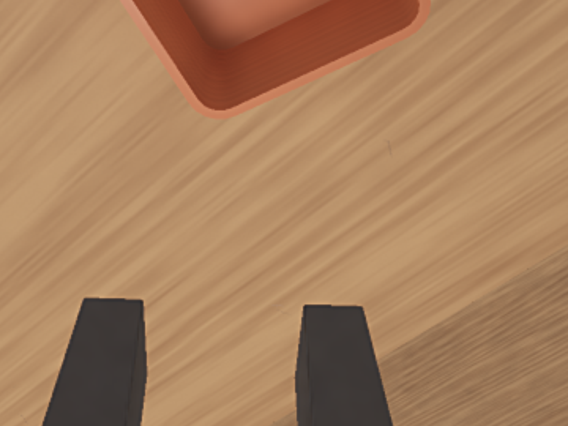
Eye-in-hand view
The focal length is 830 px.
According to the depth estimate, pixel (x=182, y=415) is 41.1 cm from the camera.
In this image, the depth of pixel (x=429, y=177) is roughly 32.4 cm.
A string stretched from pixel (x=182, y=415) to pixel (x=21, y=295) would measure 10.6 cm.
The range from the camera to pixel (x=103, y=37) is 28.0 cm.
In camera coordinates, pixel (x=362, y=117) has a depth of 30.5 cm.
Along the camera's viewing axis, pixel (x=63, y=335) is 37.2 cm out.
